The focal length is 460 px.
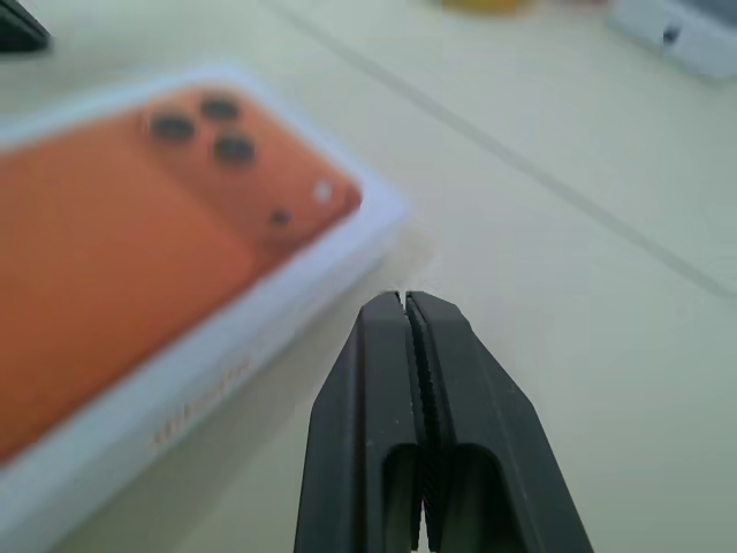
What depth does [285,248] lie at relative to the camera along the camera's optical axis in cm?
14.2

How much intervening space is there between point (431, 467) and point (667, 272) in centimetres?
19.5

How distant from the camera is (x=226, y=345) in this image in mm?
121

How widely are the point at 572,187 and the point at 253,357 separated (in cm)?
18.4

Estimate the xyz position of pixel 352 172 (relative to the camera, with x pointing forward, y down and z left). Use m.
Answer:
(0.170, -0.039, 0.004)

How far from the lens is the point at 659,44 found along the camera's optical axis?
1.104ft

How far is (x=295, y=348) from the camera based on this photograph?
14.9cm

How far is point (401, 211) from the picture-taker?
0.169m

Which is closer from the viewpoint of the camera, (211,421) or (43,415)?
(43,415)

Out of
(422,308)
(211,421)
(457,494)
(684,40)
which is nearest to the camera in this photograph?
(457,494)

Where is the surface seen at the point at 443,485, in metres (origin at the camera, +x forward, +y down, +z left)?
(0.061, 0.028, -0.011)

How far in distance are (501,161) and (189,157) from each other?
0.154m

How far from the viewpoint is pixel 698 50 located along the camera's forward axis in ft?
1.062

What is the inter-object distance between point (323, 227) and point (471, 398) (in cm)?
9.7

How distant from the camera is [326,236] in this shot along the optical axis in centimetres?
15.0

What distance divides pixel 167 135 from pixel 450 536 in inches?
5.94

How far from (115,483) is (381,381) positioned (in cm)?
8.9

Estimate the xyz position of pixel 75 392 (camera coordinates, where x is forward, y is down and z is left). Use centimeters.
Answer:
(10.6, 2.7, 6.7)

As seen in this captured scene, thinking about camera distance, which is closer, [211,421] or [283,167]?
[211,421]

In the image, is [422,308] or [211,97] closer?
[422,308]

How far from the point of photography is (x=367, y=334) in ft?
0.244

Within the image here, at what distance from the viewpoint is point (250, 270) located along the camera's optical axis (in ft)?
0.443

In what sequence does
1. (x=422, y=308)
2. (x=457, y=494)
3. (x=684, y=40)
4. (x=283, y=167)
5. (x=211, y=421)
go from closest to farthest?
1. (x=457, y=494)
2. (x=422, y=308)
3. (x=211, y=421)
4. (x=283, y=167)
5. (x=684, y=40)
